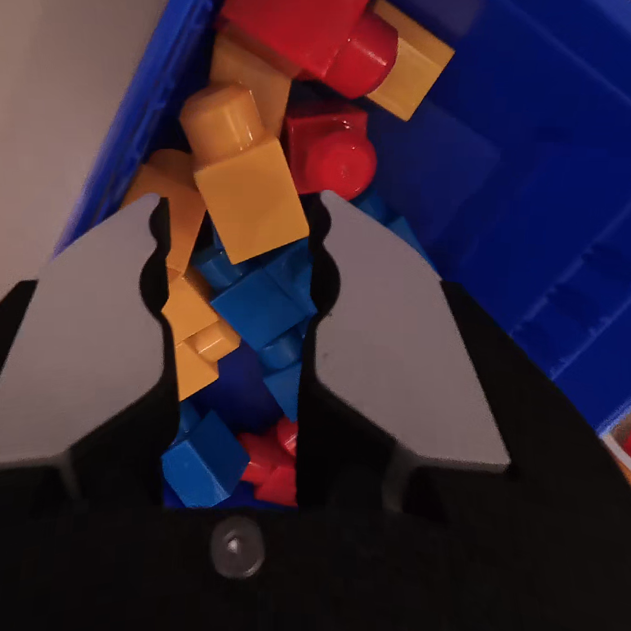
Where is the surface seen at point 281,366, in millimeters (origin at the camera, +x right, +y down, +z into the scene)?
(-20, 23, 247)

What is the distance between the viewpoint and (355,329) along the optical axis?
8.5 cm

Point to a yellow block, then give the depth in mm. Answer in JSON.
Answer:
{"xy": [242, 175], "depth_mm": 145}

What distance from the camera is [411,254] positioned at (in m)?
0.103

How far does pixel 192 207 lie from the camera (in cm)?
17.2

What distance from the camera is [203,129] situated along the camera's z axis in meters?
0.136

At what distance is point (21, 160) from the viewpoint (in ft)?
0.585

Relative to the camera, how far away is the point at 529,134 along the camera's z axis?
235 millimetres

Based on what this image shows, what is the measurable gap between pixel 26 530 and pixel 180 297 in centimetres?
15.8

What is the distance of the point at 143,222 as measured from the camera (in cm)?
10.2

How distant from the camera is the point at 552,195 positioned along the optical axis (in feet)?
0.784

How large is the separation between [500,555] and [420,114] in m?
0.199

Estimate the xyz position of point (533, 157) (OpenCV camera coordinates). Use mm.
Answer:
(111, -86, 244)
